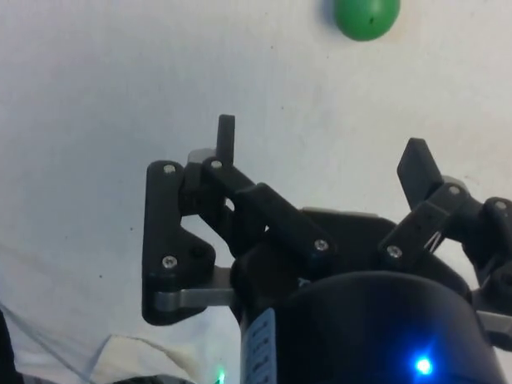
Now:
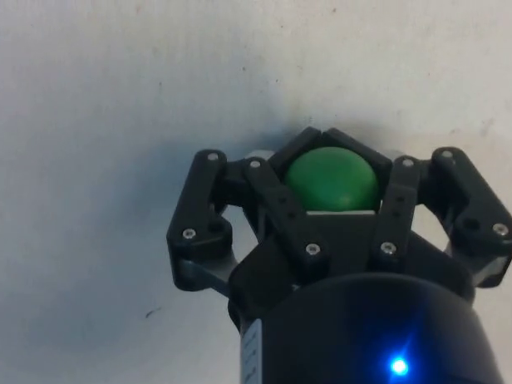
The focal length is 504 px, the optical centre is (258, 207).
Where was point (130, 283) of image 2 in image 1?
[201, 121]
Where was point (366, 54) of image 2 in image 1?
out of view
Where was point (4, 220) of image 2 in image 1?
[115, 53]
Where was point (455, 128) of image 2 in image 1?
out of view
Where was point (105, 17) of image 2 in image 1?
out of view
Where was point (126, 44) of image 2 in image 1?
out of view
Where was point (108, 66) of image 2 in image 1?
out of view
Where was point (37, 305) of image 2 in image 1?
[128, 136]
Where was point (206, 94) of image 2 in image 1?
out of view
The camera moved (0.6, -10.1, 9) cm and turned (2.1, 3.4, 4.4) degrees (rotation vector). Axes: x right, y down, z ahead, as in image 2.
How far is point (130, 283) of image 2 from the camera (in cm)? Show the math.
Match in image 1: (201, 121)
Lens distortion: small
Without the rotation = (201, 121) rotated by (-2.1, -3.4, -4.4) degrees = (165, 145)
Parallax in y = 145 − 283 = -138 px
Pixels from centre = 145 − 207 = -62 px
Depth = (focal length × move down − pixels from centre × move ahead) / parallax = (504 × (-10.1) − (-62) × 9) / (-138) = (-5090.4 − (-558)) / (-138) = -4532.4 / (-138) = 32.8 cm
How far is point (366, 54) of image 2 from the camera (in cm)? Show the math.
Match in image 1: out of view, so can't triangulate
Depth ≈ 23.7 cm
